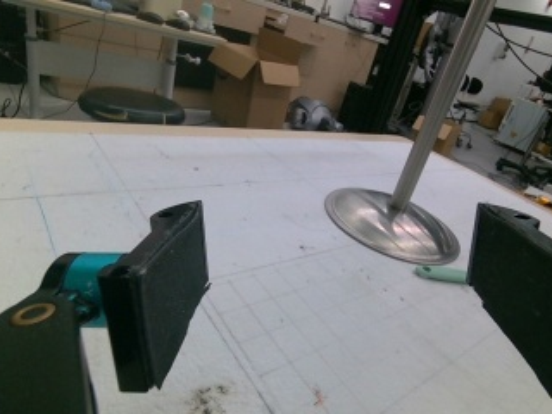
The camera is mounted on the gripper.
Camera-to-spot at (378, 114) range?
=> 5.0 feet
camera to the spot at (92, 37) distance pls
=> 6.9 feet
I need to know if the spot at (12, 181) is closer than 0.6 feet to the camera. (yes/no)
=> no
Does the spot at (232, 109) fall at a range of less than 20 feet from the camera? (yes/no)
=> yes
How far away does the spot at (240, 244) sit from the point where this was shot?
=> 1.0 feet
